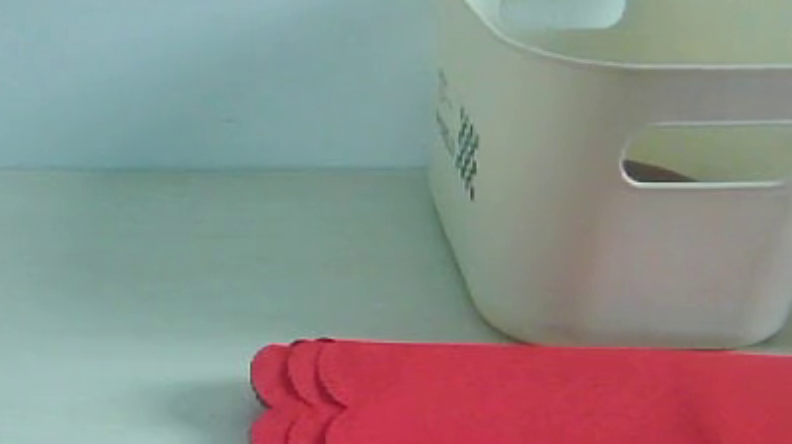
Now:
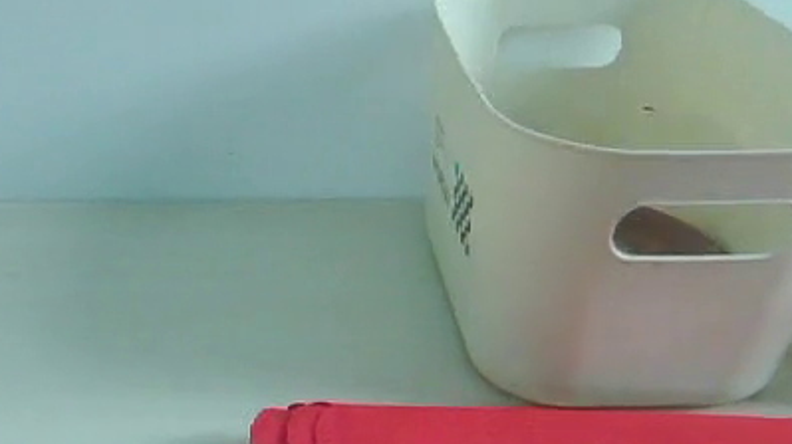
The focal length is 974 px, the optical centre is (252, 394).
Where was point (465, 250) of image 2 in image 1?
[470, 195]
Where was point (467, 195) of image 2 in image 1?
[472, 136]
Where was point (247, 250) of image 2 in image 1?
[247, 212]
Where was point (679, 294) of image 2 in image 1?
[691, 224]
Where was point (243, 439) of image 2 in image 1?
[243, 378]
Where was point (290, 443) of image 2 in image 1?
[292, 377]
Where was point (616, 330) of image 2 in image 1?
[626, 264]
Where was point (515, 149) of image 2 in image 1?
[521, 72]
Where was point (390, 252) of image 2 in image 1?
[392, 214]
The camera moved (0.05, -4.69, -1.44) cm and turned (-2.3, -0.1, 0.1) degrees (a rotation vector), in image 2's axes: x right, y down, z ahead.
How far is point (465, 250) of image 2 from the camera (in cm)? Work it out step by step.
In image 1: (470, 195)
Lens distortion: small
With the camera's turn undone = (470, 195) rotated by (2.3, 0.1, -0.1) degrees = (473, 153)
Shift in y = 153 − 250 = -97 px
Pixels from centre = 153 − 394 = -241 px
Depth = (focal length × move down − pixels from centre × move ahead) / shift = (974 × (-4.69) − (-241) × (-1.44)) / (-97) = (-4568.06 − 347.04) / (-97) = -4915.1 / (-97) = 50.7 cm
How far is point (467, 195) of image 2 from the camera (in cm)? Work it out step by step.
In image 1: (472, 136)
Lens distortion: small
With the camera's turn undone = (472, 136) rotated by (2.3, 0.1, -0.1) degrees = (476, 93)
Shift in y = 93 − 195 = -102 px
Pixels from centre = 93 − 394 = -301 px
Depth = (focal length × move down − pixels from centre × move ahead) / shift = (974 × (-4.69) − (-301) × (-1.44)) / (-102) = (-4568.06 − 433.44) / (-102) = -5001.5 / (-102) = 49.0 cm
